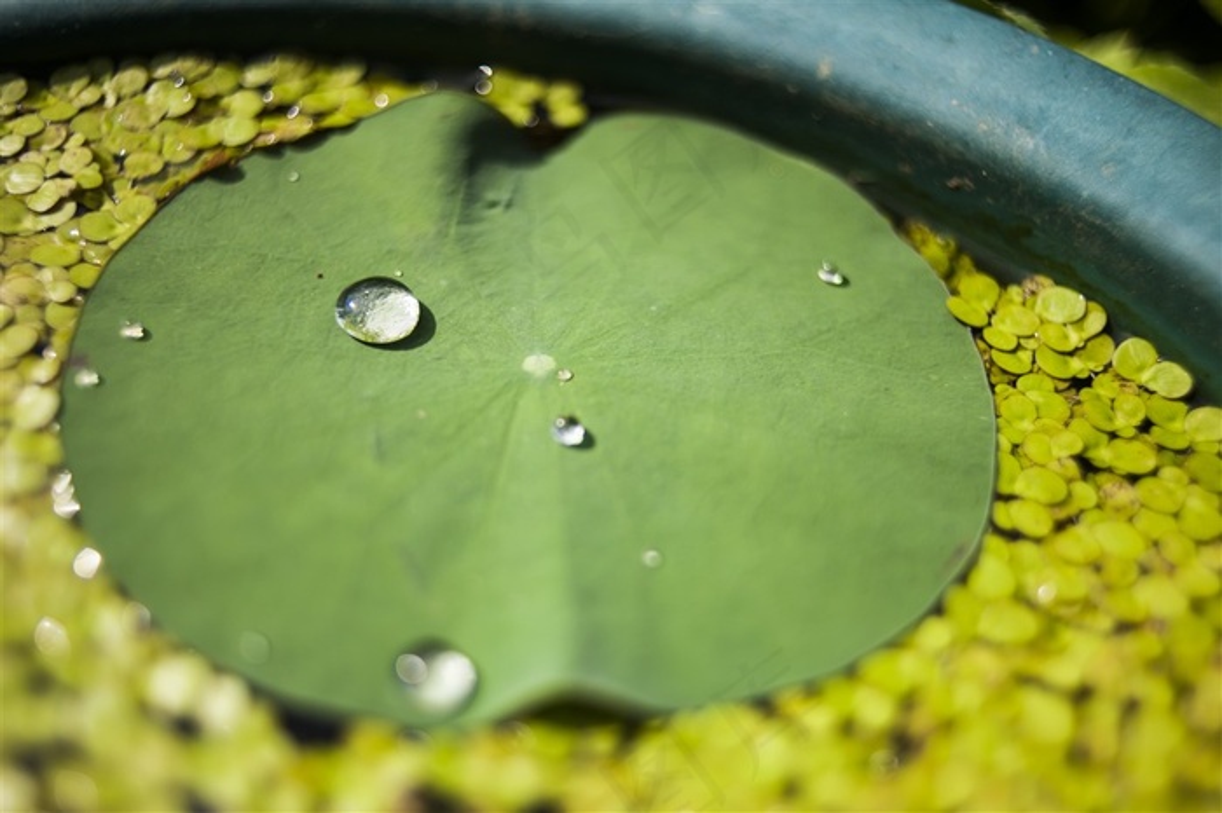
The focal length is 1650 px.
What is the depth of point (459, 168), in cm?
25.1
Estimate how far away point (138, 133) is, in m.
0.258
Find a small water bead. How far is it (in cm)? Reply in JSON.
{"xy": [377, 311], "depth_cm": 23.5}
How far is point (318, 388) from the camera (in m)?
0.226
